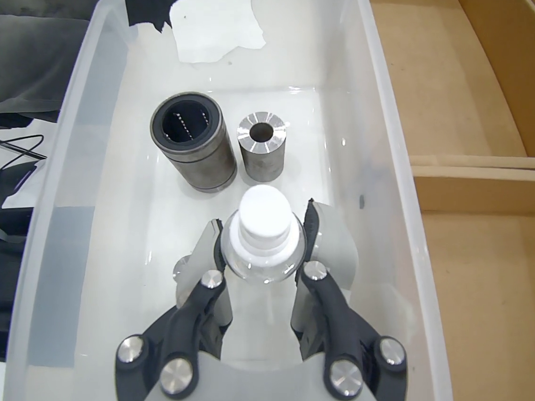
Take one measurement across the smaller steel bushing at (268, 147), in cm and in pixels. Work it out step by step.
Real span ≈ 3.4 cm
Edge pixels: (240, 147), (285, 147)
Apparent span = 285 - 240 = 45 px
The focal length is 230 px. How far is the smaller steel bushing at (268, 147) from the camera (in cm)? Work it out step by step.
Depth = focal length · real span / apparent span = 230 · 3.4 / 45 = 17.4 cm
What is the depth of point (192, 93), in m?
0.16
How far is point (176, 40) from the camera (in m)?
0.19
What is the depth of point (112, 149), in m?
0.17
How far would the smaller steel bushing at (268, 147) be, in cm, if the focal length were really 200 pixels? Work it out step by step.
Depth = focal length · real span / apparent span = 200 · 3.4 / 45 = 15.1 cm
